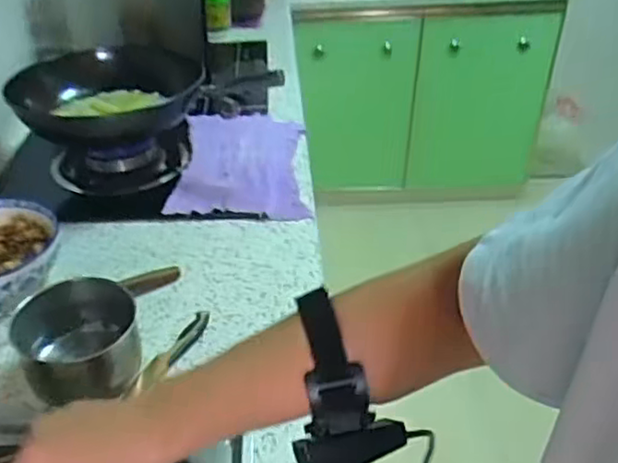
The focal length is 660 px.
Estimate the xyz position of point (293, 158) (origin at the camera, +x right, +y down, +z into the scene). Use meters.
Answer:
(-0.028, -0.126, 1.154)

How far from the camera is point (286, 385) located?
0.396 m

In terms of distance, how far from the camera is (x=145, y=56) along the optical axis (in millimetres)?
1126

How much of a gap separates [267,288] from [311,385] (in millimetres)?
459

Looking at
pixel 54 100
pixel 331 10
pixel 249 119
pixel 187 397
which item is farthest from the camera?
pixel 331 10

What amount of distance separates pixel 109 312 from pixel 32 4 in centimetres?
91.8

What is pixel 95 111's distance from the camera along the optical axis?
1070mm

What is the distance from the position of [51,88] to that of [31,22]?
0.413 m

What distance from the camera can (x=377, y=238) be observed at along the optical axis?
2249mm

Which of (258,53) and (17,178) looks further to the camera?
(258,53)

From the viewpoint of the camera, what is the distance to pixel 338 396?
398mm

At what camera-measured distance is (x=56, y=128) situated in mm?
944

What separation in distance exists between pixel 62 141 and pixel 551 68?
1.813 meters

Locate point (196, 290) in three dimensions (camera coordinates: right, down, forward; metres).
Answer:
(-0.148, 0.077, 0.848)

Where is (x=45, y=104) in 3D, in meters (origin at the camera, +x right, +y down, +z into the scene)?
(-0.427, -0.206, 1.039)

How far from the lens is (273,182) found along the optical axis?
1.078m

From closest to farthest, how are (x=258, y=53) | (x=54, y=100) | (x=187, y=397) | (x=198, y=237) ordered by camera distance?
(x=187, y=397), (x=198, y=237), (x=54, y=100), (x=258, y=53)

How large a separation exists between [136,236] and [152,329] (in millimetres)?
206

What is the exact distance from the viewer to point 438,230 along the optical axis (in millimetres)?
2272

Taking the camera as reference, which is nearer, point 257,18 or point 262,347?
point 262,347

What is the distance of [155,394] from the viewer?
39.8 centimetres

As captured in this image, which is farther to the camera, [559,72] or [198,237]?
[559,72]

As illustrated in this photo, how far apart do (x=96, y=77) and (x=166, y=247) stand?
37.9cm
